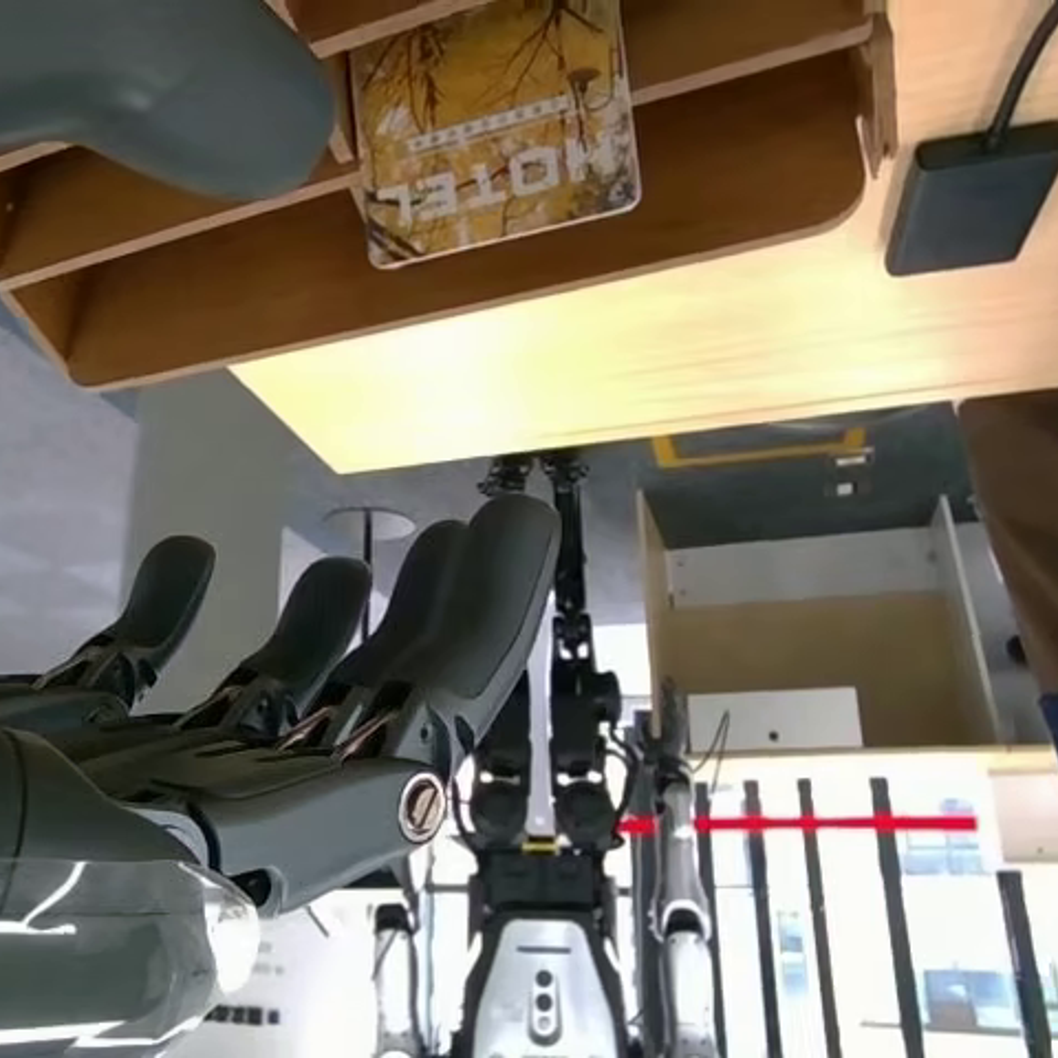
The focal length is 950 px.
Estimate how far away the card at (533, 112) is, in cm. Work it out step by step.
Physical size ≈ 5.1 cm
Edges: (360, 154), (628, 90)
Apparent size = sqrt((628 - 360)^2 + (154 - 90)^2) = 276 px
Distance from the camera = focal length * physical size / apparent size = 950 * 5.1 / 276 = 17.6 cm
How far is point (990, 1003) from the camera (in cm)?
317.1
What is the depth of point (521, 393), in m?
0.51
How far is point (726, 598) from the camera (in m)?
2.64
